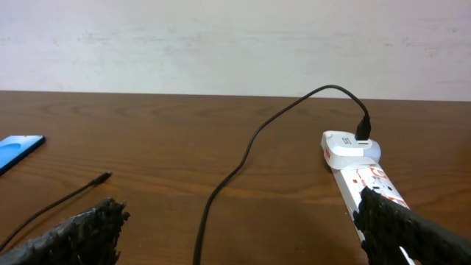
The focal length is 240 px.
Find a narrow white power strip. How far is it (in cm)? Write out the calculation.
Pixel: (352, 155)
Opposite edges: (337, 182), (378, 164)
Span in the image = √((378 − 337)² + (182 − 164)²) = 45 px
True span ≈ 6.3 cm
Distance = focal length × true span ÷ span in the image = 240 × 6.3 ÷ 45 = 33.6 cm
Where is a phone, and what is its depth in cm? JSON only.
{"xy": [18, 146], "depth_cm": 42.3}
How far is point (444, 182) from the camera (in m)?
0.334
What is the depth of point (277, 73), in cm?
58.2
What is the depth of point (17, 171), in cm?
37.9
